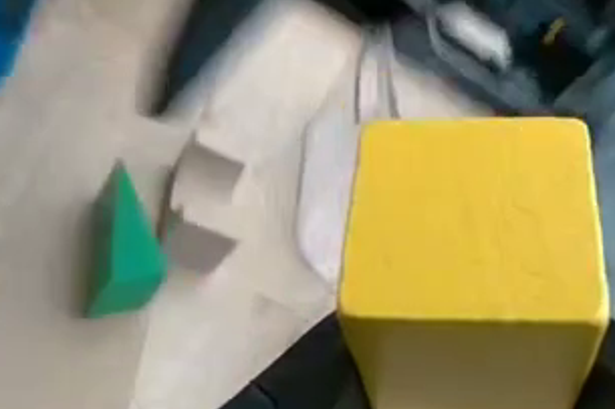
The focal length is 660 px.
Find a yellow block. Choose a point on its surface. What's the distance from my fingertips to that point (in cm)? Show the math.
Where the fingertips would meet: pixel (462, 326), depth ~ 10.9 cm
Yellow block: pixel (474, 285), depth ~ 7.8 cm
Ahead = object depth - fingertip depth = 7.8 - 10.9 = -3.1 cm
Right of the fingertips ~ -0.2 cm
Down from the fingertips ~ -1.0 cm
Straight-line distance = sqrt(ahead**2 + right**2 + down**2) = sqrt((-3.1)**2 + (-0.2)**2 + (-1.0)**2) = 3.3 cm
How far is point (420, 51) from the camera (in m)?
0.599
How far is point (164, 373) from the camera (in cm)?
27.3
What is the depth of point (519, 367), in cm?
8.4
